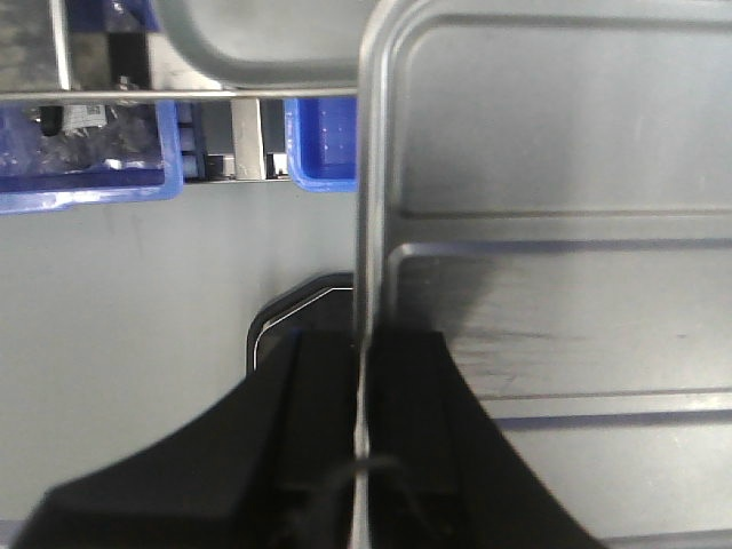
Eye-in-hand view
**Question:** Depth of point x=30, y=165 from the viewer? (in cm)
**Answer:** Around 77.8 cm.

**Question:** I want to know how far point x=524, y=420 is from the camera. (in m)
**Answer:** 0.141 m, roughly.

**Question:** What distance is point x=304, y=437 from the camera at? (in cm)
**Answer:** The depth is 8.0 cm.

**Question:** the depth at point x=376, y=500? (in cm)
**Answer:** Its depth is about 7.7 cm.

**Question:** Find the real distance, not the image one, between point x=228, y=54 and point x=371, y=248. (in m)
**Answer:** I'd say 0.078 m.

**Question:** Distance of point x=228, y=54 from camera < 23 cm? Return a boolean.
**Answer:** True

